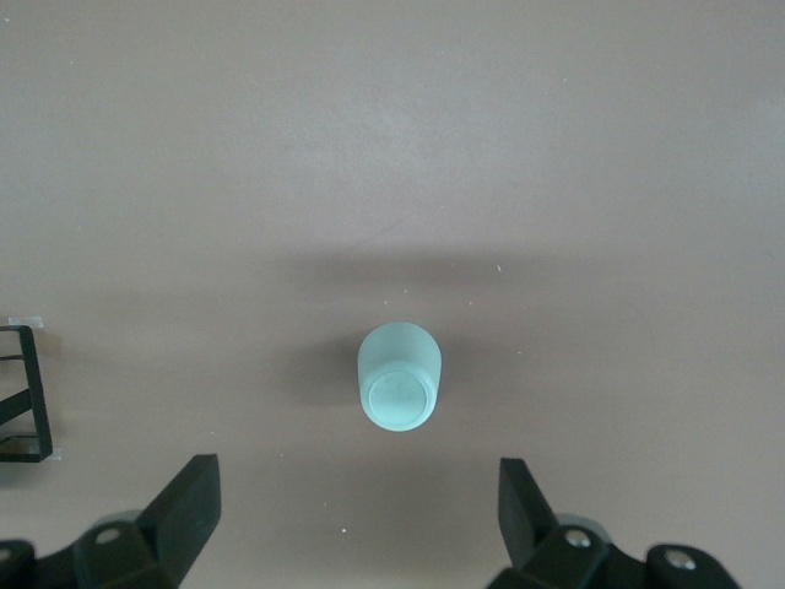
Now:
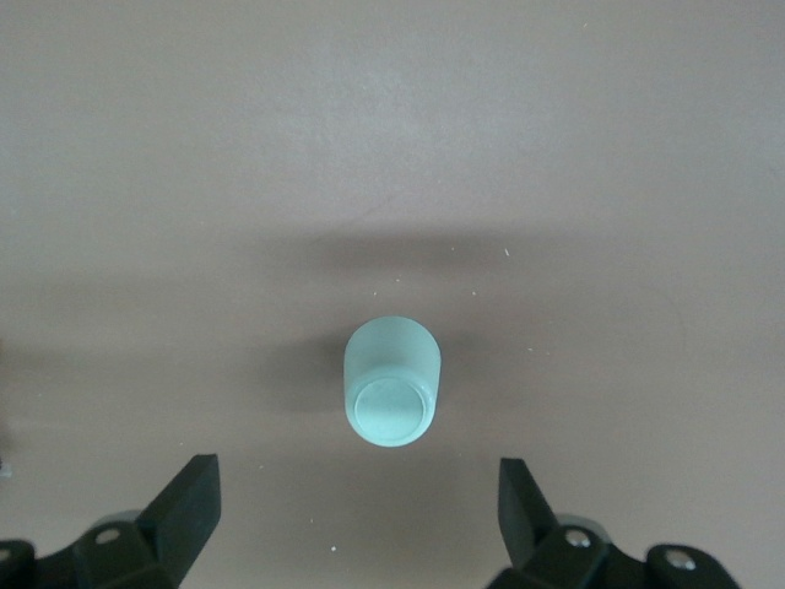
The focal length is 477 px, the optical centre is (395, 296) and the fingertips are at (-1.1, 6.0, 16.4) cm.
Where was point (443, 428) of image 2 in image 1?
[441, 426]
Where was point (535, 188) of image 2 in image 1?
[523, 214]
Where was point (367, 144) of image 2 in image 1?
[381, 175]
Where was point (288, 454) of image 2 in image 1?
[305, 444]
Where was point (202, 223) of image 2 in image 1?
[238, 241]
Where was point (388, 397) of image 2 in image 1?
[397, 388]
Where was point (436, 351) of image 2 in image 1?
[437, 352]
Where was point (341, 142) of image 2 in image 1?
[359, 173]
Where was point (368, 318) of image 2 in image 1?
[379, 323]
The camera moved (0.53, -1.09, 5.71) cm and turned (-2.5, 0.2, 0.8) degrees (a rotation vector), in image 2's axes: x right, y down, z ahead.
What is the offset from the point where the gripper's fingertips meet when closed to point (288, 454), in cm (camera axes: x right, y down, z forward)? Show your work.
In image 1: (305, 444)
Lens distortion: small
Without the rotation = (305, 444) rotated by (2.5, -0.2, -0.8) degrees = (306, 423)
Parallax in y = 423 - 454 = -31 px
Pixels from centre = 423 - 296 = 127 px
Depth = (focal length × move down - pixels from centre × move ahead) / parallax = (477 × (-1.09) - 127 × 5.71) / (-31) = (-519.93 - 725.17) / (-31) = -1245.1 / (-31) = 40.2 cm
Right of the camera ≈ -9.0 cm
Down from the camera ≈ 13.5 cm
From the fingertips = (right, down, depth) - fingertips = (-9.0, 13.5, 40.2) - (-1.1, 6.0, 16.4) = (-7.9, 7.5, 23.8) cm
Would closing now pinch that exact spot? no
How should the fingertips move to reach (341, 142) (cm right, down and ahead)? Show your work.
In image 1: (359, 173)
Lens distortion: small
Without the rotation = (359, 173) rotated by (2.5, -0.2, -0.8) degrees = (355, 151)
Parallax in x = 355 - 341 = 14 px
Pixels from centre = 355 - 395 = -40 px
Depth = (focal length × move right - pixels from centre × move ahead) / parallax = (477 × 0.53 - (-40) × 5.71) / 14 = (252.81 - (-228.4)) / 14 = 481.21 / 14 = 34.4 cm
Right of the camera = (x - centre x) × depth / focal length = (341 - 395) × 34.4 / 477 = -3.9 cm
Down from the camera = (y - centre y) × depth / focal length = (142 - 296) × 34.4 / 477 = -11.1 cm
From the fingertips = (right, down, depth) - fingertips = (-3.9, -11.1, 34.4) - (-1.1, 6.0, 16.4) = (-2.8, -17.1, 18.0) cm
Would closing now pinch that exact spot? no
